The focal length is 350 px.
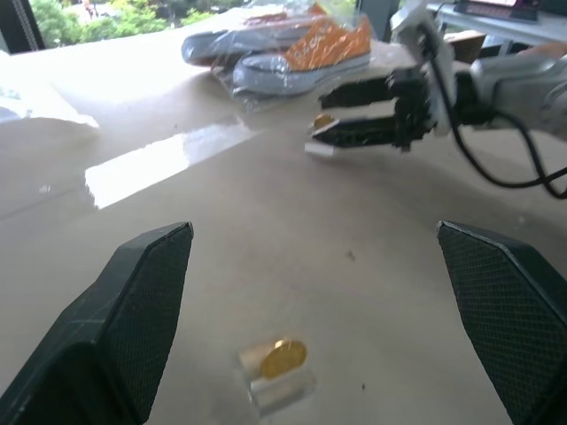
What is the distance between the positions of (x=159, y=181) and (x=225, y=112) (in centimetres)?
16.3

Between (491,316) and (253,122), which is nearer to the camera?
(491,316)

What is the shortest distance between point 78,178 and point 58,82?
0.27 metres

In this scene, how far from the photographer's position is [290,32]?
485 millimetres

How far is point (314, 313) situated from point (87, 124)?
0.34 m

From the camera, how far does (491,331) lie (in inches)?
2.97

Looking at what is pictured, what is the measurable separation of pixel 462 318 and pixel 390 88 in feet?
0.87

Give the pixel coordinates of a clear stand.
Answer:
(282, 383)

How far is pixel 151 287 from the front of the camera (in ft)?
0.23

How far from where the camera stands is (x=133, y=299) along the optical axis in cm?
6.4

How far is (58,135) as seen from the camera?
370mm

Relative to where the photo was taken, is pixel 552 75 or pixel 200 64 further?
pixel 200 64

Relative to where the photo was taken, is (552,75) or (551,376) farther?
(552,75)

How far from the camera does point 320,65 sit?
0.49m

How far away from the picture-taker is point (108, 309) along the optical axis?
0.195 ft

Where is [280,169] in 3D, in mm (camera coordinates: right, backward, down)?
(-3, -347, -44)

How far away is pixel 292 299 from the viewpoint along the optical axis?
0.748 ft

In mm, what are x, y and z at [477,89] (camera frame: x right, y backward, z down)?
(169, -301, -109)
